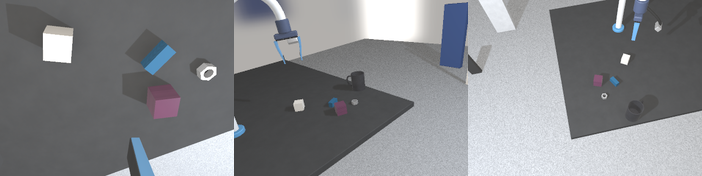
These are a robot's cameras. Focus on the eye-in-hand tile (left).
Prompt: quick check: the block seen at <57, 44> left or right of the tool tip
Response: left

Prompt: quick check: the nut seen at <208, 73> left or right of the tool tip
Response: right

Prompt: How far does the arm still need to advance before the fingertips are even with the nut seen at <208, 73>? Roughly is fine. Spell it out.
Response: twenty-seven centimetres

